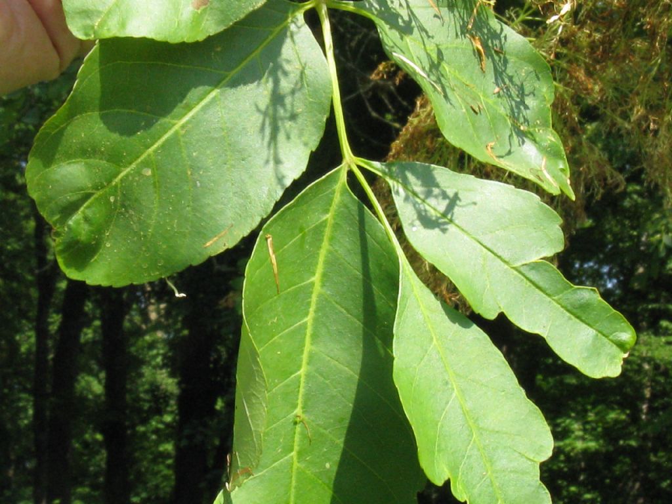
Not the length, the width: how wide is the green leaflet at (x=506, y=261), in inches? 1.4 in
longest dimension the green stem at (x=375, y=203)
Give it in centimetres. 3.1 cm
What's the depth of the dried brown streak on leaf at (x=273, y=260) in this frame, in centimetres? 31.3 cm
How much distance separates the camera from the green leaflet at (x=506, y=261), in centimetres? 32.6 cm
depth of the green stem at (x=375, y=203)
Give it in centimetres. 32.1 cm
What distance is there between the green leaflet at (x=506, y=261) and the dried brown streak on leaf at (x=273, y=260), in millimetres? 68 mm
